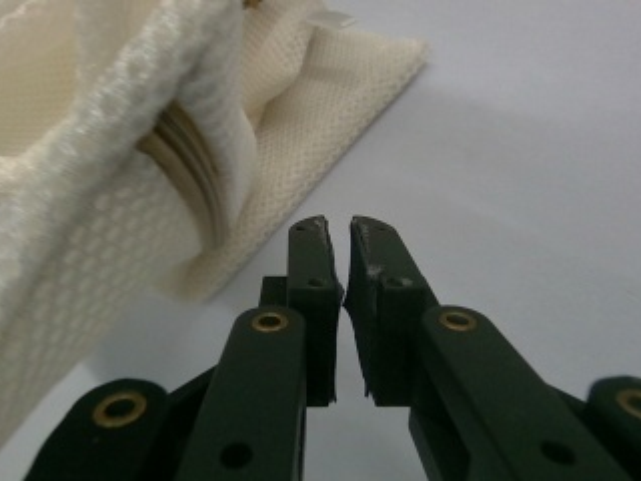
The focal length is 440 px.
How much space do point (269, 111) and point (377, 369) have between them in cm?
18.5

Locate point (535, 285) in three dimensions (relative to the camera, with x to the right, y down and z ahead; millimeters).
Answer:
(81, 17, 165)

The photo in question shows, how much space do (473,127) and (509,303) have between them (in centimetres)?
8.7

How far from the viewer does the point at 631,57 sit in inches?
7.77

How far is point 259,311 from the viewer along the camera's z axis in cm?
7.7

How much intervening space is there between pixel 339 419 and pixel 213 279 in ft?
0.275

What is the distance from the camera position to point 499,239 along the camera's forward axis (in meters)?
0.177

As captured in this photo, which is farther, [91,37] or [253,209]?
[253,209]

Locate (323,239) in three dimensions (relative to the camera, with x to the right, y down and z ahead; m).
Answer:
(0.001, 0.000, 0.100)

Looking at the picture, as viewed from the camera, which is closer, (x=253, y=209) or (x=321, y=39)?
(x=253, y=209)

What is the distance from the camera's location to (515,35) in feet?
0.733

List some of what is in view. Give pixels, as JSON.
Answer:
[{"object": "thicker rolled hem", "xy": [191, 151]}]

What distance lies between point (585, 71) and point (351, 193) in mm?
121

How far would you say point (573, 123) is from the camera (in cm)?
19.1

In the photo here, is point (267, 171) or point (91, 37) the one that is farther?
point (267, 171)

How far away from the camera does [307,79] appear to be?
236 mm

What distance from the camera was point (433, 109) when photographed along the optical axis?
0.712ft

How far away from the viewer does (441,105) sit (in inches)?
8.54
